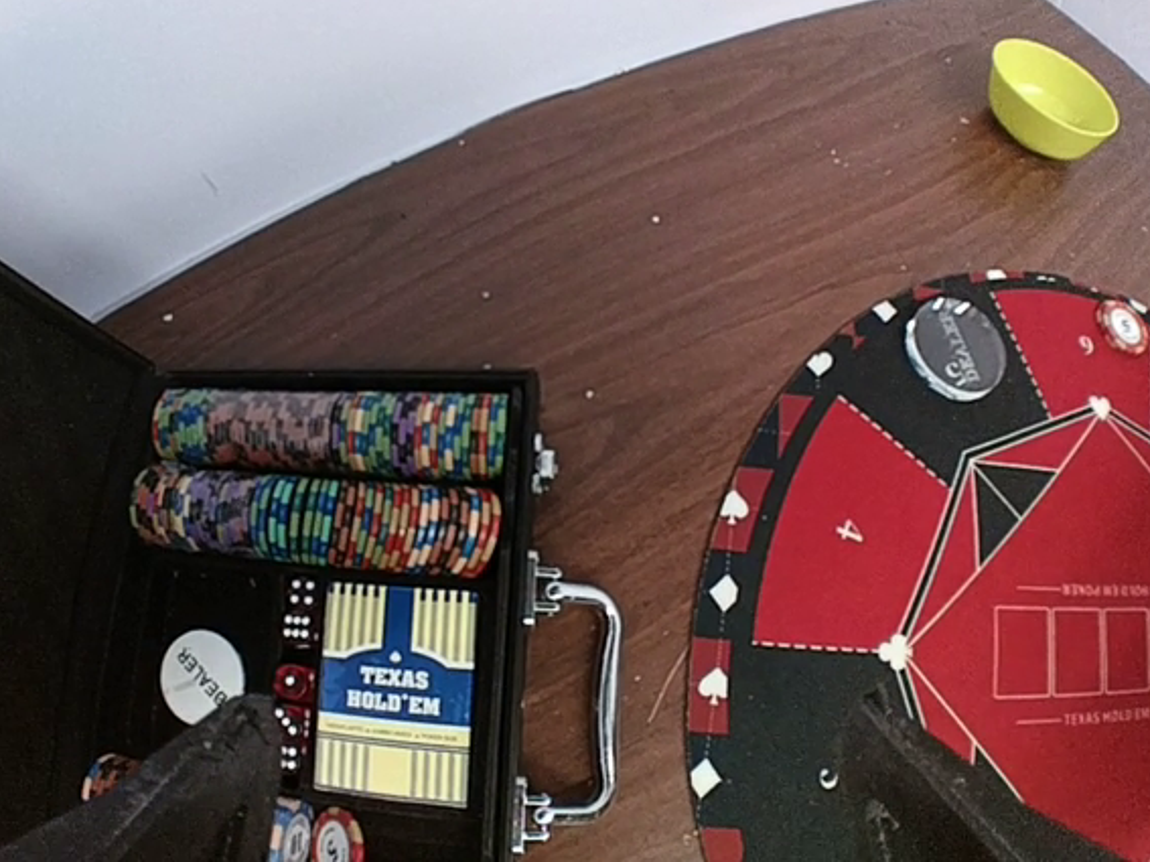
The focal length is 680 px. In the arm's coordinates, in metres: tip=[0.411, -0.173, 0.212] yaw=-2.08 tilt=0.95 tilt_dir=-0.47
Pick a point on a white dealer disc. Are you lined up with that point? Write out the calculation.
White dealer disc: at (199, 664)
Going straight down, the gripper lands at: (587, 745)
Error right in the image ≈ -0.182 m
Error up in the image ≈ 0.025 m
Image right, in the arm's axes = (cos(yaw), sin(yaw)) = (cos(-2.08), sin(-2.08)) = (-0.487, -0.873)
Image up, in the arm's axes = (-sin(yaw), cos(yaw)) = (0.873, -0.487)
Move = error right × image right + error up × image up = -0.182 × (-0.487, -0.873) + 0.025 × (0.873, -0.487) = (0.110, 0.147) m
New position = tip + move = (0.411, -0.173) + (0.110, 0.147) = (0.521, -0.026) m
Length of the move = √(0.110² + 0.147²) = 0.184 m
Lined up (within 0.02 m)? 0.184 ≥ 0.02, so no
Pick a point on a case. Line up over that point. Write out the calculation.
Case: at (33, 617)
Going straight down, the gripper lands at: (587, 745)
Error right in the image ≈ -0.248 m
Error up in the image ≈ 0.029 m
Image right, in the arm's axes = (cos(yaw), sin(yaw)) = (cos(-2.08), sin(-2.08)) = (-0.487, -0.873)
Image up, in the arm's axes = (-sin(yaw), cos(yaw)) = (0.873, -0.487)
Move = error right × image right + error up × image up = -0.248 × (-0.487, -0.873) + 0.029 × (0.873, -0.487) = (0.146, 0.202) m
New position = tip + move = (0.411, -0.173) + (0.146, 0.202) = (0.557, 0.029) m
Length of the move = √(0.146² + 0.202²) = 0.249 m
Lined up to begin with (within 0.02 m)? 0.249 ≥ 0.02, so no
